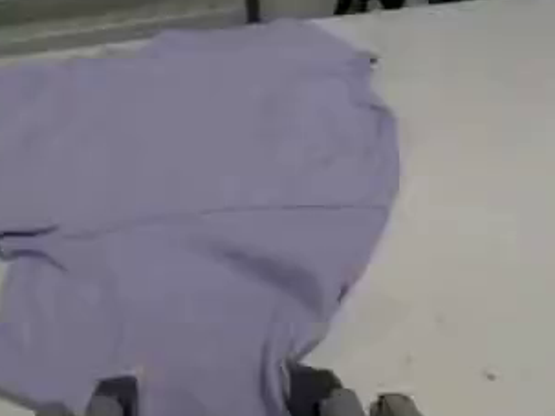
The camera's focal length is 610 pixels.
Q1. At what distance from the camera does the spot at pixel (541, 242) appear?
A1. 0.279 m

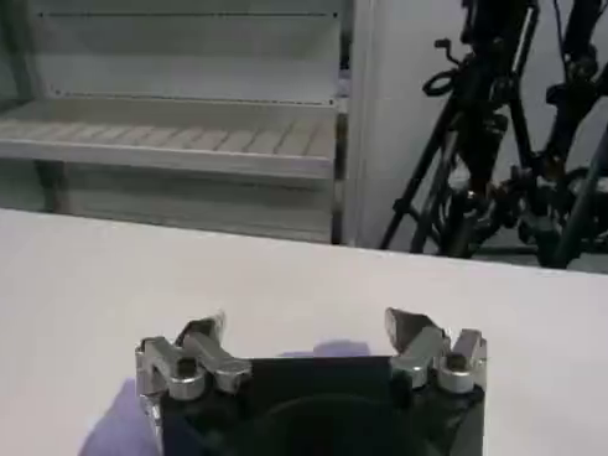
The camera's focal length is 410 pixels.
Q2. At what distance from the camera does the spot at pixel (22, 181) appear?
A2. 1.161 m

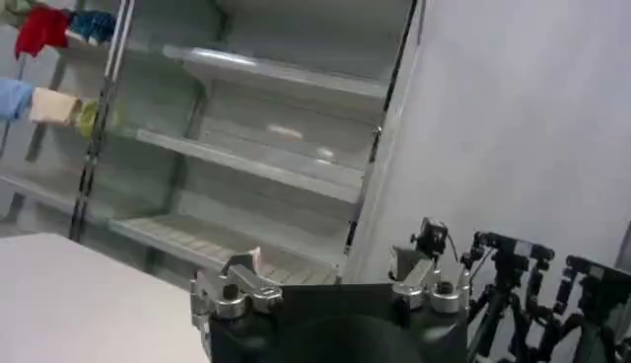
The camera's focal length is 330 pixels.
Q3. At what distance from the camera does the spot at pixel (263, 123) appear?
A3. 1.521 m

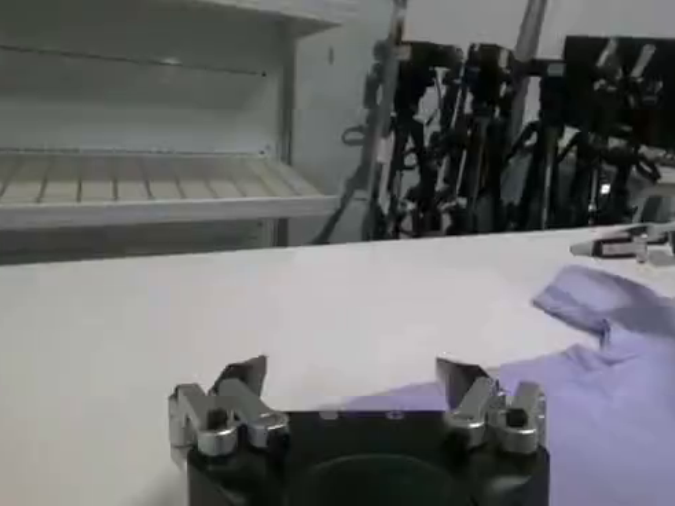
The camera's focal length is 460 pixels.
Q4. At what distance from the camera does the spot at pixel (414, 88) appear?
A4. 1.088 m

